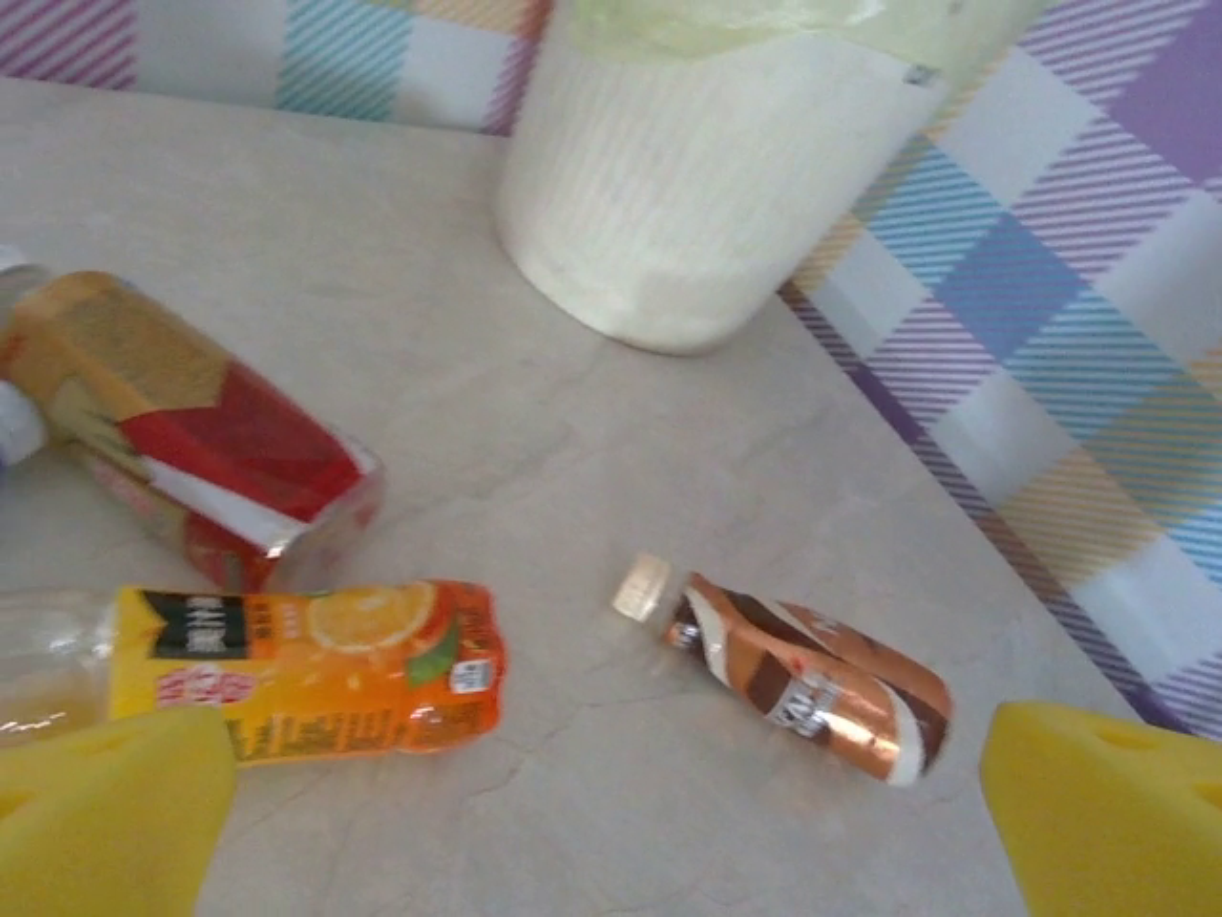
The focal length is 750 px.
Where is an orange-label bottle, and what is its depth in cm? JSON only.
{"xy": [314, 671], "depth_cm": 23.4}
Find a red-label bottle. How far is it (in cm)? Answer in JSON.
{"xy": [191, 449], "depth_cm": 26.0}
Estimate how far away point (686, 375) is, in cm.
53.8
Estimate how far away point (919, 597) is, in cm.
49.6
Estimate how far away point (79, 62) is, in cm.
44.1
